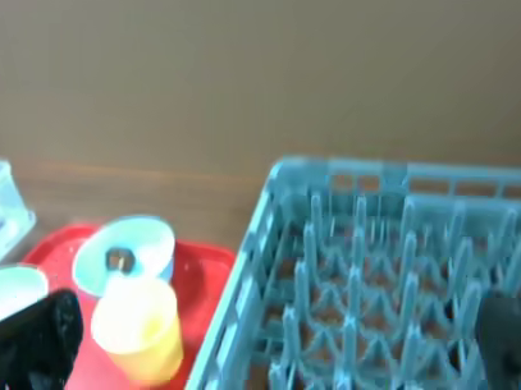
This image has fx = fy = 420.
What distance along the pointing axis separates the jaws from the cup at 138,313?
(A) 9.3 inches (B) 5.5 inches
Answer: (A) 9.3 inches
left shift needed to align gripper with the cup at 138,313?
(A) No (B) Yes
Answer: (B) Yes
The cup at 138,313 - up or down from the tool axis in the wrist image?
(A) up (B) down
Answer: (B) down
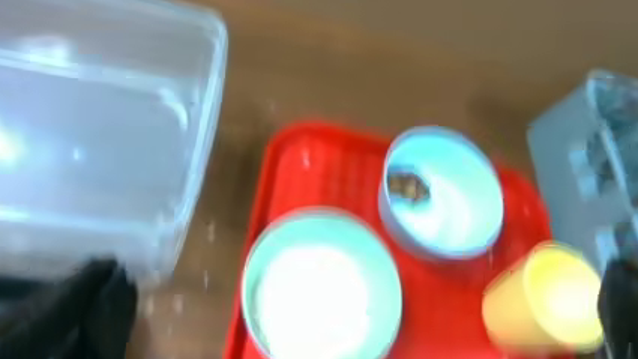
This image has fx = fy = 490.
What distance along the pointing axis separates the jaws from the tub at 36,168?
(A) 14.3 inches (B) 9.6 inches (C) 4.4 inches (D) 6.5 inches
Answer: (B) 9.6 inches
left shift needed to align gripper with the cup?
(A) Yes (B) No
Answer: (B) No
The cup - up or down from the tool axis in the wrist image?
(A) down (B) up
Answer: (A) down
